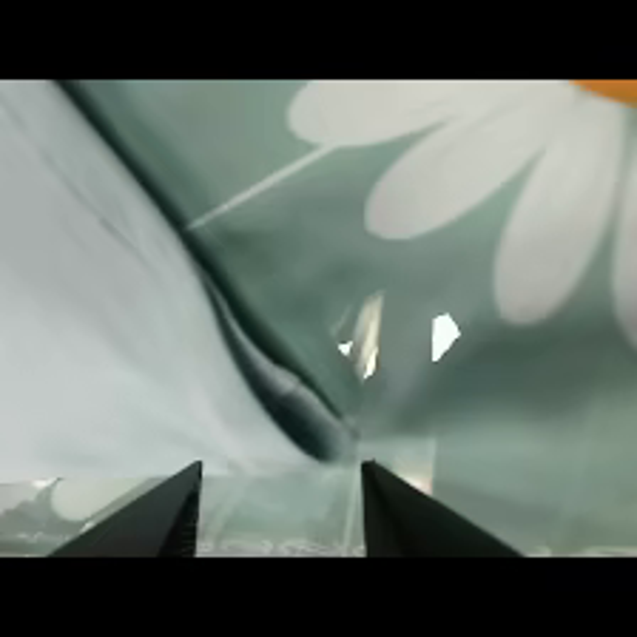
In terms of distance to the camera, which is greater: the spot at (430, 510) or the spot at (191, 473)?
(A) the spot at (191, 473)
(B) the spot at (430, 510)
A
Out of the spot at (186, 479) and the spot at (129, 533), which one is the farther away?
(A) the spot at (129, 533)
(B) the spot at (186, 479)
B
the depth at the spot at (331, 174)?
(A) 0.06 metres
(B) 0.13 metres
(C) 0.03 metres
B
